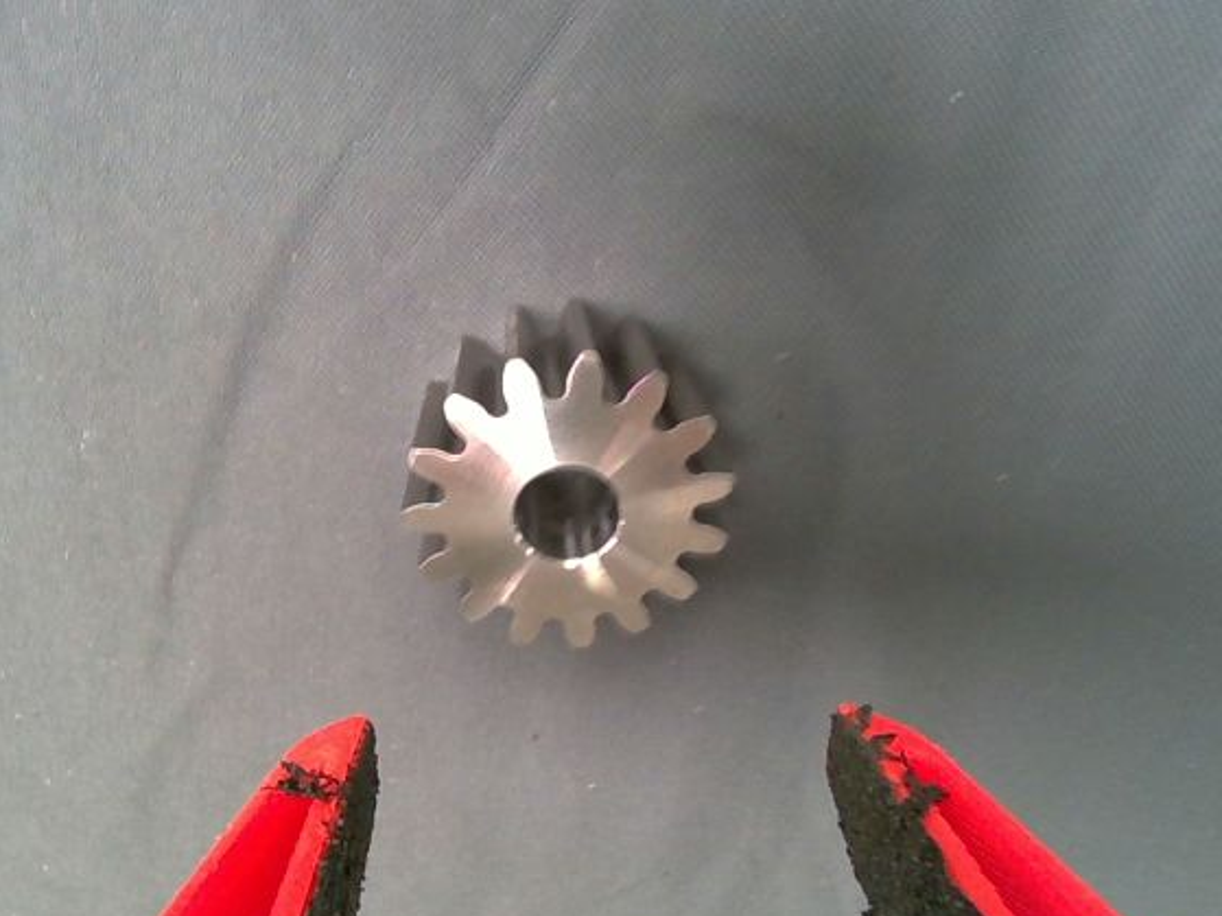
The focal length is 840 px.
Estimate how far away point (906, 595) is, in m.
0.175
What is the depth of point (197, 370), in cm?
14.8
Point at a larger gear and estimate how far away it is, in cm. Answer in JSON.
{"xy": [567, 510], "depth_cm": 14.5}
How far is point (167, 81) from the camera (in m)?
0.127
